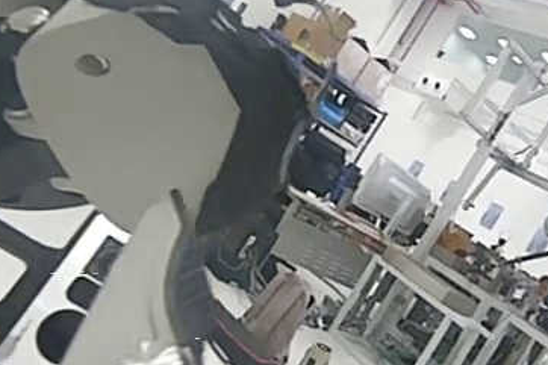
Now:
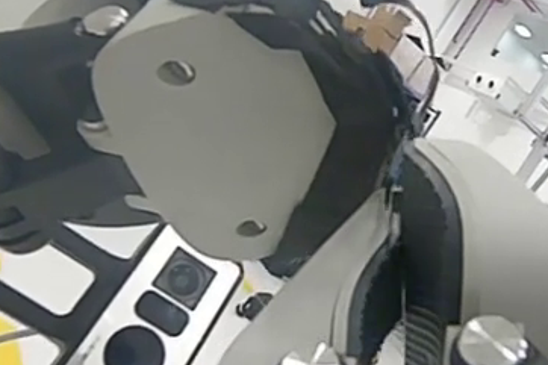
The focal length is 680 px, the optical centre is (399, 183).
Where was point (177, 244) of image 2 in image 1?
[108, 232]
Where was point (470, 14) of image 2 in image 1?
[415, 16]
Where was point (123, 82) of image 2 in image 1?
[44, 74]
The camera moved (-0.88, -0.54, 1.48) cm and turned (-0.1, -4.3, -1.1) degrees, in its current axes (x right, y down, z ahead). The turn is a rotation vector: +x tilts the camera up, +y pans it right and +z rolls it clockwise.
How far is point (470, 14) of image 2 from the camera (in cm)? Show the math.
In image 1: (415, 16)
Lens distortion: small
Without the rotation = (415, 16) rotated by (0.1, 4.3, 1.1) degrees = (470, 15)
Parallax in y = 15 - 14 = 1 px, too small to triangulate
Depth ≈ 791.2 cm
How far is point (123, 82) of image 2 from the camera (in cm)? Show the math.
In image 1: (44, 74)
Lens distortion: small
Without the rotation = (44, 74) rotated by (0.1, 4.3, 1.1) degrees = (109, 71)
Parallax in x = 109 - 123 = -14 px
Pixels from centre = 109 - 399 = -290 px
Depth = (focal length × move right - pixels from centre × move ahead) / parallax = (680 × (-0.88) - (-290) × 1.48) / (-14) = (-598.4 - (-429.2)) / (-14) = -169.2 / (-14) = 12.1 cm
